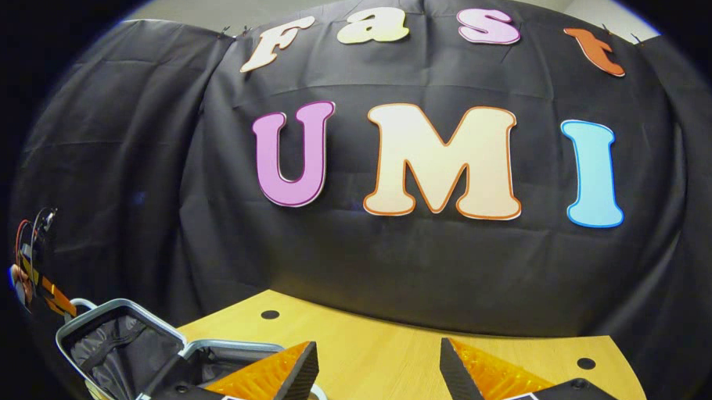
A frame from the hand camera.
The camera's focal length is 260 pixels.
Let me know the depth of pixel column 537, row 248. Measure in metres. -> Around 0.430 metres
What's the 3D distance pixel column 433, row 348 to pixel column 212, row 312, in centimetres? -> Around 90.5 centimetres
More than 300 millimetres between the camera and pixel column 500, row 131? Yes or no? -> Yes
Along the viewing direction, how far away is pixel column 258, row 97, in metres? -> Around 0.749 metres
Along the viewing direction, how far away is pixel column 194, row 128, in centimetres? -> Around 84.2 centimetres
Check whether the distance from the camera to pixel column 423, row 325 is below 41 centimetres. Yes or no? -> No
